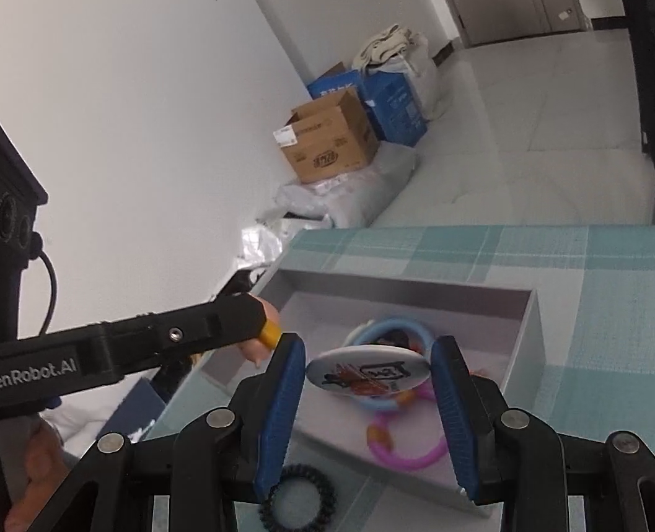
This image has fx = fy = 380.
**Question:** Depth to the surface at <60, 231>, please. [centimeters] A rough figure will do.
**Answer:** 83 centimeters

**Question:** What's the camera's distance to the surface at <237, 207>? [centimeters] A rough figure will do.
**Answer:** 119 centimeters

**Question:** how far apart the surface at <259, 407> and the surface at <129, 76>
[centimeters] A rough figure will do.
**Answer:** 113 centimeters

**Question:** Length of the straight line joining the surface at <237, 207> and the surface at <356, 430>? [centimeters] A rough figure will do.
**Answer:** 106 centimeters

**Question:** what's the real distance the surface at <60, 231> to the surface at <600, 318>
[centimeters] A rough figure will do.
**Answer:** 109 centimeters

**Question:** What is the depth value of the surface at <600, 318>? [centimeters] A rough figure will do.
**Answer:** 18 centimeters

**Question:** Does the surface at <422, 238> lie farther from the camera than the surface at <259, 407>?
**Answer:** Yes

